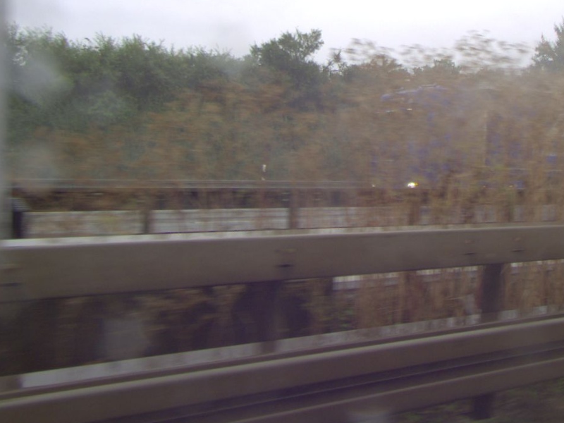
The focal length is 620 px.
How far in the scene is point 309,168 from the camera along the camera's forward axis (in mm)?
5073

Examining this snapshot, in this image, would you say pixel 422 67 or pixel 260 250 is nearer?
pixel 260 250

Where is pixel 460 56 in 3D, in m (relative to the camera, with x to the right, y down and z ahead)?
(1.42, -1.18, 4.78)

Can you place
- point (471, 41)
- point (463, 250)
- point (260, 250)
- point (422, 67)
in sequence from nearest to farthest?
point (260, 250) < point (463, 250) < point (471, 41) < point (422, 67)

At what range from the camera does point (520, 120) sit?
4.09 metres

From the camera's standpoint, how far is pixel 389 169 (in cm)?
493

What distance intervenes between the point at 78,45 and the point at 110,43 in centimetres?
132

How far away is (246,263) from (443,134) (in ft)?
9.59

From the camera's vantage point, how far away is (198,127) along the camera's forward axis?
192 inches

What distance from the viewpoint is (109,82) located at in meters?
27.5

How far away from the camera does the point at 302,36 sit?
103 feet

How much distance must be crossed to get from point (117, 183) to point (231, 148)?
0.89 m

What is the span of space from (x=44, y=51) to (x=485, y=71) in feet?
83.7

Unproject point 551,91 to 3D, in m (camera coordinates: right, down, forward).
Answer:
(1.94, -0.83, 4.30)

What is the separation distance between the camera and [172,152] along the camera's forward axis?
477 cm

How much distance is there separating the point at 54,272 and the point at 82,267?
9 centimetres

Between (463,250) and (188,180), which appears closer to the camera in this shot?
(463,250)

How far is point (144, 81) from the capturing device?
92.6 ft

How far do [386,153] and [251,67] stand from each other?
1.24 m

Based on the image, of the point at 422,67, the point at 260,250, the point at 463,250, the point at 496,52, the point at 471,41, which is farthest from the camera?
the point at 422,67

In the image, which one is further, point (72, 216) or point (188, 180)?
point (188, 180)

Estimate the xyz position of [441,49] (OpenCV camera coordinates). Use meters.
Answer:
(1.28, -1.25, 4.86)

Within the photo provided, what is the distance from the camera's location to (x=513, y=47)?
4134mm
